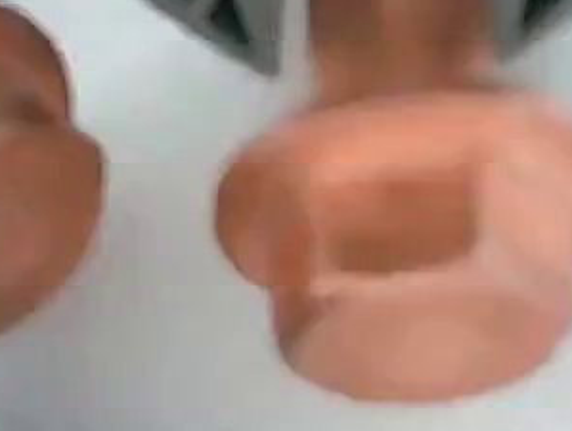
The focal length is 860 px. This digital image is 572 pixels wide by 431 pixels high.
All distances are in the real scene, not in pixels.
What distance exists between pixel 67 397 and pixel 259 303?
3.7 centimetres

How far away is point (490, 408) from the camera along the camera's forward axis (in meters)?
0.165

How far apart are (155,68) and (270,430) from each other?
6.8 centimetres

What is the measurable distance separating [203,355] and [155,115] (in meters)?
0.043

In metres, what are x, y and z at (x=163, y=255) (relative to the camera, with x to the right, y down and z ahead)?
(-0.020, 0.007, 0.141)

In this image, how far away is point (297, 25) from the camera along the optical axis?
136 millimetres

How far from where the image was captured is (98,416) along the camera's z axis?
14.7 centimetres

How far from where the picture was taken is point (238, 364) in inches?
5.92

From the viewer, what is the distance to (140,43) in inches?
5.13

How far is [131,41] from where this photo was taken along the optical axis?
0.426ft

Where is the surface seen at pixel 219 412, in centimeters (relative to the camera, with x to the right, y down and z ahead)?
(-1.2, 3.5, 15.2)

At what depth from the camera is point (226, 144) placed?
0.454ft

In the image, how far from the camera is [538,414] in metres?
0.168
